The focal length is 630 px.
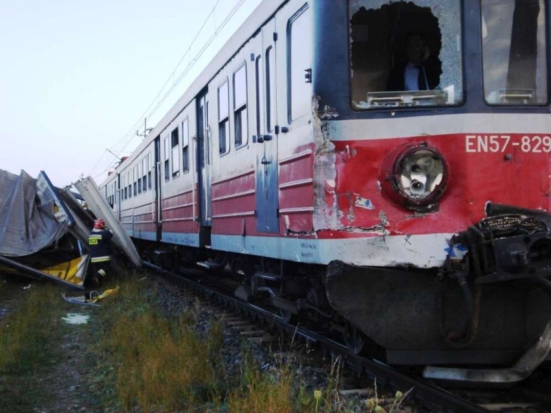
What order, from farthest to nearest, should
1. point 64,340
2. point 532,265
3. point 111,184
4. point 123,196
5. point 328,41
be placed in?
point 111,184, point 123,196, point 64,340, point 328,41, point 532,265

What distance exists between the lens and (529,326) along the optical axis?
423cm

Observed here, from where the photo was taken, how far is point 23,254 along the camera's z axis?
12.5m

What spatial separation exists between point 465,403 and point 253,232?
2.93m

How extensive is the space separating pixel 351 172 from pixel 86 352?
418cm

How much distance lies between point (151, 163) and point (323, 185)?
10.7 metres

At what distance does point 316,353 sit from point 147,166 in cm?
1017

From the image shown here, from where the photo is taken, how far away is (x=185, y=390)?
4.81m

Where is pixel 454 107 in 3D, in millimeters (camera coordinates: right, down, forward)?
(1230, -678, 4324)

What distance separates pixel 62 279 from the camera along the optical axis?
12.3m

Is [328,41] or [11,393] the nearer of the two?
[328,41]

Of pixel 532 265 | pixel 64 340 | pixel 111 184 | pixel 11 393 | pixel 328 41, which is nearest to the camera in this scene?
pixel 532 265

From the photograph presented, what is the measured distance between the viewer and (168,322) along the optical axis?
7629 mm

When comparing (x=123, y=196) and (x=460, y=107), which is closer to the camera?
(x=460, y=107)

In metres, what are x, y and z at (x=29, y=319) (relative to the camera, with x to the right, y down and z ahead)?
(-3.26, 1.50, 8.37)

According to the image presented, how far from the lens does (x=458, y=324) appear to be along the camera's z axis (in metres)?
4.30

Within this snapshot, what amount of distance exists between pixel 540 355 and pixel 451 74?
6.41 feet

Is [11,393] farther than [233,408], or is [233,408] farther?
[11,393]

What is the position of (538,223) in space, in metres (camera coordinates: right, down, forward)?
(1.66, 0.11, 3.99)

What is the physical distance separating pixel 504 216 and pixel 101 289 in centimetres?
980

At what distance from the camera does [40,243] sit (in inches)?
507

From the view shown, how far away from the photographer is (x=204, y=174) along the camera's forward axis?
8875 millimetres

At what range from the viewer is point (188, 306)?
31.6 feet
